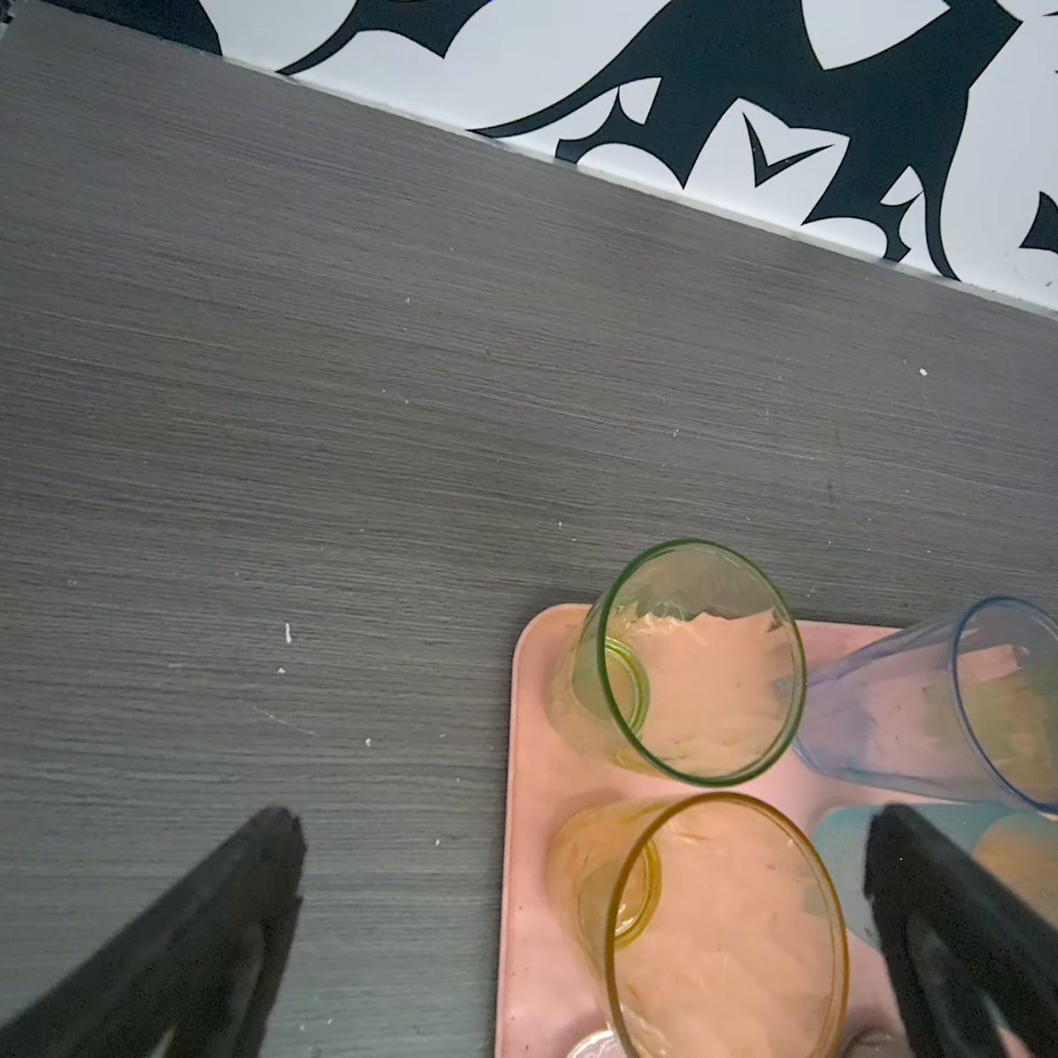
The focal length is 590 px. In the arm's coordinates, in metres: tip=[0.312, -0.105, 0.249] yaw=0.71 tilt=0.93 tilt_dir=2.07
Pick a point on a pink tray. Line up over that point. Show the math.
Pink tray: pixel (549, 1008)
Where the gripper would land: (441, 819)
Offset right in the image ≈ 0.057 m
Offset up in the image ≈ -0.077 m
Image right, in the arm's axes = (cos(yaw), sin(yaw)) = (cos(0.71), sin(0.71)) = (0.758, 0.652)
Image up, in the arm's axes = (-sin(yaw), cos(yaw)) = (-0.652, 0.758)
Move = offset right × image right + offset up × image up = 0.057 × (0.758, 0.652) + (-0.077) × (-0.652, 0.758) = (0.093, -0.021) m
Goal = tip + move = (0.312, -0.105) + (0.093, -0.021) = (0.405, -0.126) m
Length of the move = √(0.093² + (-0.021)²) = 0.095 m
Lined up already (within 0.02 m)? 0.095 ≥ 0.02, so no
